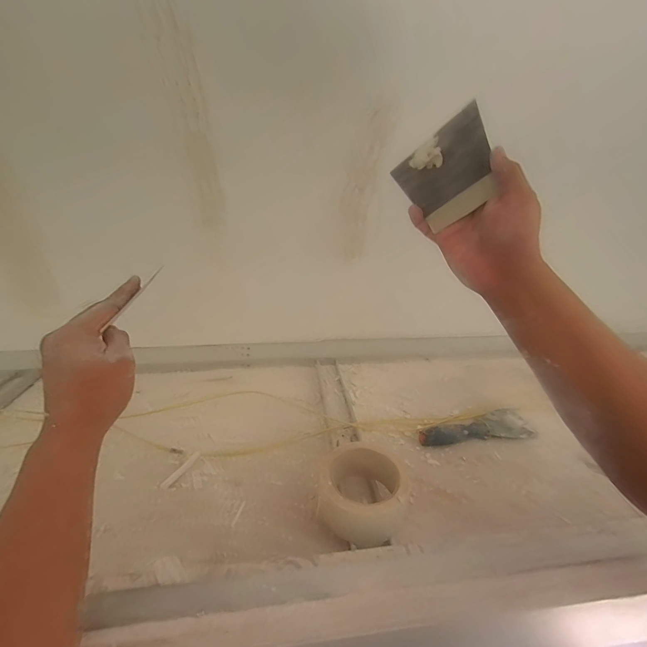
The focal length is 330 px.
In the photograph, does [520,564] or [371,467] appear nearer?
[520,564]

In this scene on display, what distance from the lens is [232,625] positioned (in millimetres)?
266

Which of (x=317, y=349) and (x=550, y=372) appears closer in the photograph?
(x=550, y=372)

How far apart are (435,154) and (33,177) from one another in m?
0.690

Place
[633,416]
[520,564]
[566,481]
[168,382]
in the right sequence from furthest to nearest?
1. [168,382]
2. [566,481]
3. [520,564]
4. [633,416]

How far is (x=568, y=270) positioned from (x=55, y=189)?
46.28 inches

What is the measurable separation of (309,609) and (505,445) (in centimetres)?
41.9

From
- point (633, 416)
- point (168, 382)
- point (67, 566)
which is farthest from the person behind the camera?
point (168, 382)

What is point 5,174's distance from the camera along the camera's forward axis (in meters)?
0.575

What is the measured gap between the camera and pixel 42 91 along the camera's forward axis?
605 millimetres

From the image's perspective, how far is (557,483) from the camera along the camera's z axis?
487 millimetres

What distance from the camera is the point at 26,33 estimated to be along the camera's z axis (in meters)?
0.572

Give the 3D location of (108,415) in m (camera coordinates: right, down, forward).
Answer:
(-0.196, 0.084, 0.303)

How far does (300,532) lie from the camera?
409 mm

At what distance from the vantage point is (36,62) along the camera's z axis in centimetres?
59.2

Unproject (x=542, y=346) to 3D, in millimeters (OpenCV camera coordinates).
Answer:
(207, 22, 315)

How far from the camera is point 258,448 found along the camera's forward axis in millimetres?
533

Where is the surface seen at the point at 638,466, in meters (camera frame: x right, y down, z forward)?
(0.264, 0.120, 0.279)

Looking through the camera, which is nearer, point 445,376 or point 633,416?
point 633,416

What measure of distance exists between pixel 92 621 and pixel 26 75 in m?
0.820

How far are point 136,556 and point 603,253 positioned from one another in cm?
103.2

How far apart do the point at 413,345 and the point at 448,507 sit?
1.362 ft

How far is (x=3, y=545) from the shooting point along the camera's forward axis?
0.227 metres
